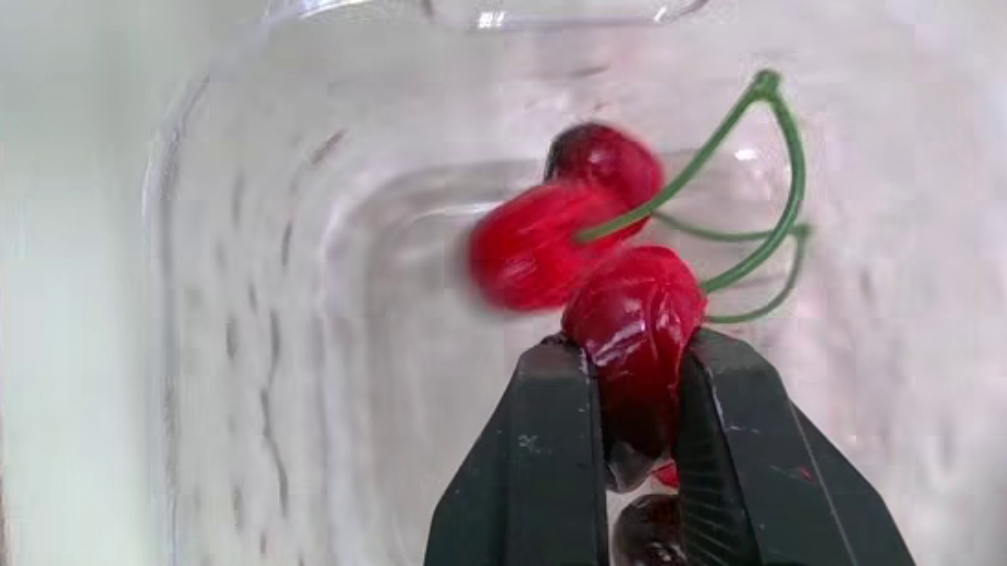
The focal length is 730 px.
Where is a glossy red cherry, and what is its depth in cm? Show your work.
Pixel: (601, 155)
Endpoints: (554, 142), (661, 186)
Size in pixels = sqrt((661 - 554)**2 + (186 - 142)**2) = 116 px
Actual size ~ 2.7 cm
Depth = focal length * actual size / size in pixels = 730 * 2.7 / 116 = 17.0 cm
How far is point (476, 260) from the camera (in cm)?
16.3
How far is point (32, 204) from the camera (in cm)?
19.2
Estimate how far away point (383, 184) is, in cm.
19.6
